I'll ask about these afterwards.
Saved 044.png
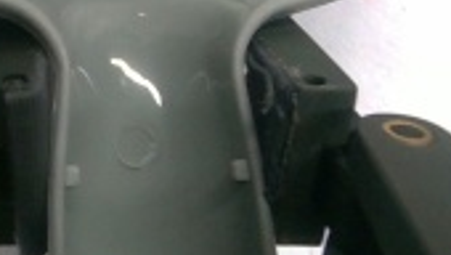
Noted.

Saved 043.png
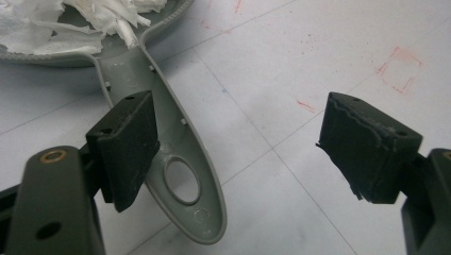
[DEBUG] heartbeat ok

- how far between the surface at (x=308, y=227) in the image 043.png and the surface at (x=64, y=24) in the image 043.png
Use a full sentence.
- A straight line from the surface at (x=308, y=227) in the image 043.png to the surface at (x=64, y=24) in the image 043.png would be 18.9 cm long.
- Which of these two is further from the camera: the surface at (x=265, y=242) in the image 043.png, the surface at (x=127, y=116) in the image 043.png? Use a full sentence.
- For the surface at (x=265, y=242) in the image 043.png versus the surface at (x=127, y=116) in the image 043.png, the deeper object is the surface at (x=265, y=242) in the image 043.png.
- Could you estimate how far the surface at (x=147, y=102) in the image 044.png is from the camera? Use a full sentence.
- The surface at (x=147, y=102) in the image 044.png sits 8.9 cm from the camera.
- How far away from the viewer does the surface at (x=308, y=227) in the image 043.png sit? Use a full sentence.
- The camera sees the surface at (x=308, y=227) in the image 043.png at a depth of 12.3 cm.
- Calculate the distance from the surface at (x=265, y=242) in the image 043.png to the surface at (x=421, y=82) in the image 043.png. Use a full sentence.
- The real-world distance between the surface at (x=265, y=242) in the image 043.png and the surface at (x=421, y=82) in the image 043.png is approximately 17.4 cm.
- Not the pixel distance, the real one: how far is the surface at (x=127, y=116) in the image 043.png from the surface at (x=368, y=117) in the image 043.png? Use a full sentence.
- As the crow flies, the surface at (x=127, y=116) in the image 043.png to the surface at (x=368, y=117) in the image 043.png is 8.3 cm.
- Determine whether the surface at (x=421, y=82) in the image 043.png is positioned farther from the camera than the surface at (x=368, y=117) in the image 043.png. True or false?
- true
